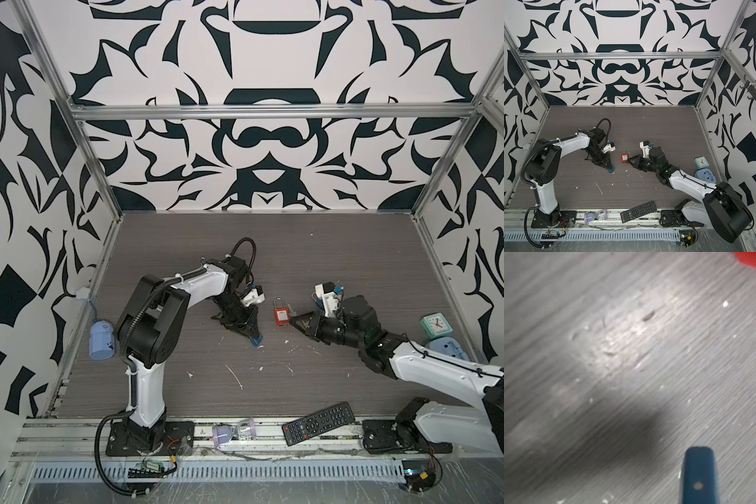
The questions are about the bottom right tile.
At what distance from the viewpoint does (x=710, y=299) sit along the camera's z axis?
97 millimetres

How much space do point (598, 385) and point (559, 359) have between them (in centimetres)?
1.4

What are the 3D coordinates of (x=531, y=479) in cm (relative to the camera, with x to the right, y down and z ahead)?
(-2.8, 2.8, 9.7)

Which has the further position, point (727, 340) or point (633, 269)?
point (727, 340)

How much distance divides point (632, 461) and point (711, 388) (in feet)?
0.132

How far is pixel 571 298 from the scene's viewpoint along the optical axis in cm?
7.9

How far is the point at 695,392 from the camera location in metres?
0.113

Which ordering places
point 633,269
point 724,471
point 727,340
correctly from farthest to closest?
point 724,471 → point 727,340 → point 633,269

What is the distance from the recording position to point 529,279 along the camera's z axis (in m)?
0.074

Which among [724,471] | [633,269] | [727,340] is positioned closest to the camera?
[633,269]

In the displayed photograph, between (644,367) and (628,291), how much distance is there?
2.4 cm

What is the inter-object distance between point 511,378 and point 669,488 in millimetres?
81

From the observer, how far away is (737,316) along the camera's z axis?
10.6cm

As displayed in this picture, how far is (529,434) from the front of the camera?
3.55 inches

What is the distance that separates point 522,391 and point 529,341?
1.3 centimetres

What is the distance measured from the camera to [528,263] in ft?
0.237

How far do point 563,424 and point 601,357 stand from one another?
0.022 meters

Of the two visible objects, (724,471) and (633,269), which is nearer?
(633,269)

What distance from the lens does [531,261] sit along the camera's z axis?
0.072 metres

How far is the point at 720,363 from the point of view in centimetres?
11.2

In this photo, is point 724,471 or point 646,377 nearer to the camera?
point 646,377

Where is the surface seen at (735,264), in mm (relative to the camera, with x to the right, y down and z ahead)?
(36, -37, 96)

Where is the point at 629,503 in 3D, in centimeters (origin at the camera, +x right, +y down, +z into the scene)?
(0.1, 4.7, 12.2)
